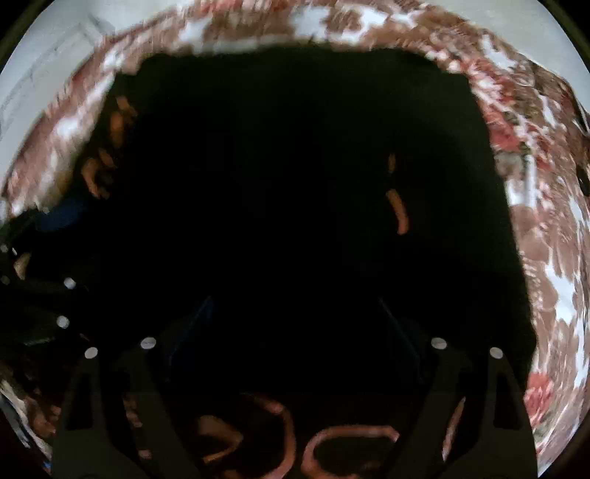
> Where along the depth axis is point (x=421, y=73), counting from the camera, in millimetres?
181
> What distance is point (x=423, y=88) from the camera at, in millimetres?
174
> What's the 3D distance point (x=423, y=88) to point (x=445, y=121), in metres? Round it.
0.05
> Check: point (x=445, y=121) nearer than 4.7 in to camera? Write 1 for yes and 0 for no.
0
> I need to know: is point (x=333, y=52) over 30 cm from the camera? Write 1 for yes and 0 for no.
0
